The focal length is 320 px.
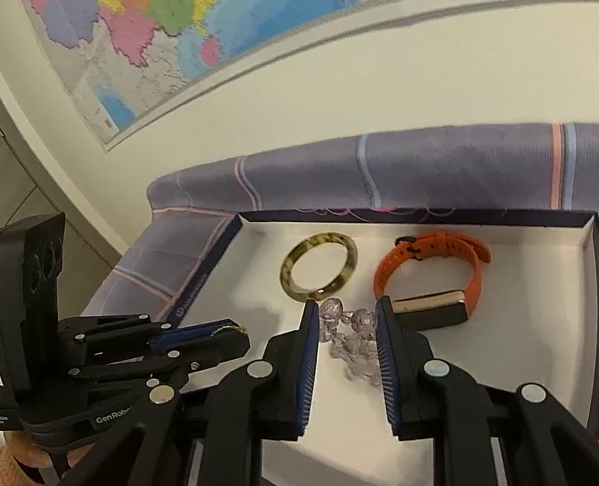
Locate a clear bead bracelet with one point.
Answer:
(353, 342)

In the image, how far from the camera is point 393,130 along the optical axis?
255 millimetres

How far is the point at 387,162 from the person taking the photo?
258 mm

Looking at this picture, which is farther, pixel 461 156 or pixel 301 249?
pixel 301 249

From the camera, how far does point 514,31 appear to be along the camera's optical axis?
0.454 ft

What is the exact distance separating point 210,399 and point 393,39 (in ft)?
0.785

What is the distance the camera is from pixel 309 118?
295 mm

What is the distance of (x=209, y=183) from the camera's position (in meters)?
0.440

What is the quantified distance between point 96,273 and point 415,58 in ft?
4.984

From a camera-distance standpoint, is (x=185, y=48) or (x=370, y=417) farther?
(x=185, y=48)

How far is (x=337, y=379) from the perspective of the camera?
18.1 cm

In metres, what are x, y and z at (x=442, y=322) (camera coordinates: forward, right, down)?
(0.160, 0.077, 0.045)

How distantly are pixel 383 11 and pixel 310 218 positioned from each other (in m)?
0.172

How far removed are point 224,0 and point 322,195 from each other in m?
0.220

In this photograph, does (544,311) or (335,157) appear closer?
(544,311)

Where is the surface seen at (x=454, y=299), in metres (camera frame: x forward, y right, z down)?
(0.150, 0.079, 0.030)

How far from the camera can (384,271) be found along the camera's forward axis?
0.662ft

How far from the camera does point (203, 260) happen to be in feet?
0.959
